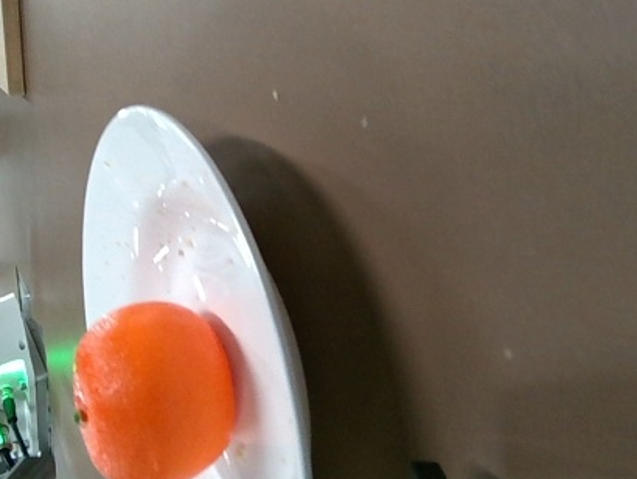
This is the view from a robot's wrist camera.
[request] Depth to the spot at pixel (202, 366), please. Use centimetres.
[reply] Around 23.0 centimetres.
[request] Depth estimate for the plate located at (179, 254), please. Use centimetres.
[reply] Maybe 27.3 centimetres.
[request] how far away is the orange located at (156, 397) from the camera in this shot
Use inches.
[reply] Approximately 8.6 inches.
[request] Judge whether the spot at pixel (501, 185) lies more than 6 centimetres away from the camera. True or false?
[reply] True
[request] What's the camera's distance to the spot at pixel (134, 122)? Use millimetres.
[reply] The depth is 231 millimetres.
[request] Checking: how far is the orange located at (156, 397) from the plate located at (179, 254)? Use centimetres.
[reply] About 7.6 centimetres.
